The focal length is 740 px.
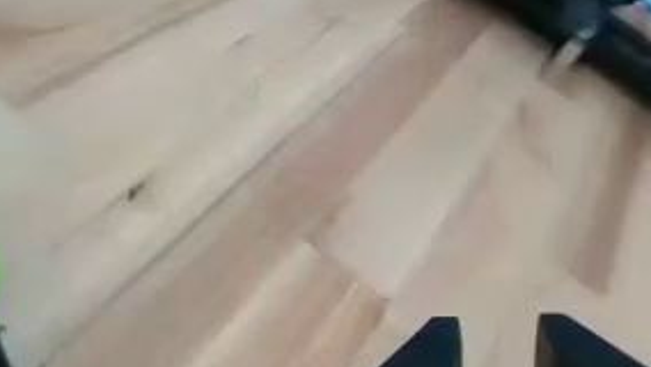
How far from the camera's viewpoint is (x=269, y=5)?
413 millimetres

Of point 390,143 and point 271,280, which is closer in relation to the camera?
point 271,280

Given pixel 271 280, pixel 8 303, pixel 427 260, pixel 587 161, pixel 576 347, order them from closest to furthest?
pixel 576 347 < pixel 8 303 < pixel 271 280 < pixel 427 260 < pixel 587 161

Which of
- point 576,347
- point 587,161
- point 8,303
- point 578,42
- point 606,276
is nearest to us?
point 576,347

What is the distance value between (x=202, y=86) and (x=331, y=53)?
0.279 feet

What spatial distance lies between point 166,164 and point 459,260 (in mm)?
130

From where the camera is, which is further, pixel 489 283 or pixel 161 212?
pixel 489 283

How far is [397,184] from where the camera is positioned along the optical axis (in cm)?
34.7

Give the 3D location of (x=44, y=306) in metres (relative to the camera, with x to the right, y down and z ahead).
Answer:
(-0.086, 0.038, 0.243)

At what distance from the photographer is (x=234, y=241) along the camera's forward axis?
0.288 m

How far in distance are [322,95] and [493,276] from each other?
4.86 inches

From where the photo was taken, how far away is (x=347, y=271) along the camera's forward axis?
0.975ft

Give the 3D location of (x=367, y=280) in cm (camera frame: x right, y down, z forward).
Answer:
(1.8, 3.9, 29.8)

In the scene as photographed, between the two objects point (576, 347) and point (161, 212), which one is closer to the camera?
point (576, 347)

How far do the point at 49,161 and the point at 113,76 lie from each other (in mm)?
58

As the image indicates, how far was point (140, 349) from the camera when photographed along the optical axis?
24.3cm

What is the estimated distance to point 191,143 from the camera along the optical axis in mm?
317

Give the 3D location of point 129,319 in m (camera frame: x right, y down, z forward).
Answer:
(-0.062, 0.044, 0.249)

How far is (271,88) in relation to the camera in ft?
1.191

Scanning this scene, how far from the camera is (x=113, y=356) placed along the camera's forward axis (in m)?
0.238

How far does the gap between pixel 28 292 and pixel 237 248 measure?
0.073 m

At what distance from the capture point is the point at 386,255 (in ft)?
1.022

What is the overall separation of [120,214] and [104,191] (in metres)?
0.011
